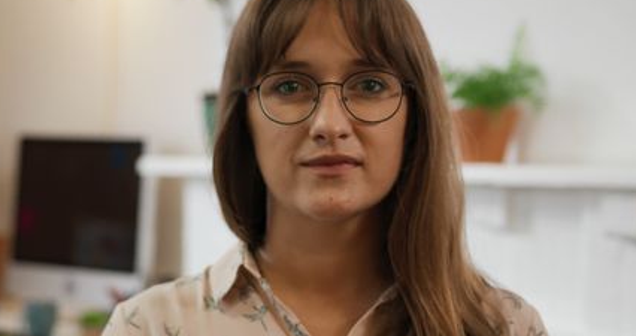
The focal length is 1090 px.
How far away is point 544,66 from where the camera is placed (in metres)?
2.48

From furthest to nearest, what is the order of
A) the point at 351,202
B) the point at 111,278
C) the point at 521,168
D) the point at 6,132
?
the point at 6,132 → the point at 111,278 → the point at 521,168 → the point at 351,202

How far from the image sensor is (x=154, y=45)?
347cm

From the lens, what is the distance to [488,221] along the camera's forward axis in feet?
8.07

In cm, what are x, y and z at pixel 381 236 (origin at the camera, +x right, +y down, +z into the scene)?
(8, 9, 136)

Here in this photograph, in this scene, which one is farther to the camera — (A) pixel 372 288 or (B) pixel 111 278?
(B) pixel 111 278

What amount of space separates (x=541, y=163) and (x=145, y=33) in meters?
1.51

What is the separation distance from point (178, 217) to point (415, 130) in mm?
2110

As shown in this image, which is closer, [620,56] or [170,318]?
[170,318]

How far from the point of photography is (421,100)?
4.24 feet

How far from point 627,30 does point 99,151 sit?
162 centimetres

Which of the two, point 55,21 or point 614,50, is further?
point 55,21

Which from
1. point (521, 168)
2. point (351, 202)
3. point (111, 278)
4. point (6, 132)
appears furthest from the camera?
point (6, 132)

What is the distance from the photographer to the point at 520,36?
2.50 m

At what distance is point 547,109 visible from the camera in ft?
8.15

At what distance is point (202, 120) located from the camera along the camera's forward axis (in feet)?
10.5

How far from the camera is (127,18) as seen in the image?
3.56m

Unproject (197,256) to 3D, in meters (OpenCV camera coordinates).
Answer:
(-0.33, 0.24, 3.02)

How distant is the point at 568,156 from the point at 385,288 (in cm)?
122

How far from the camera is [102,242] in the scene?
127 inches

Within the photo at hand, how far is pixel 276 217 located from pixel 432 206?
19 cm

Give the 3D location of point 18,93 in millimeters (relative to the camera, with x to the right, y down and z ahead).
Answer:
(-1032, -257, 3761)

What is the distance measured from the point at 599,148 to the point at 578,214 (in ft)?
0.58
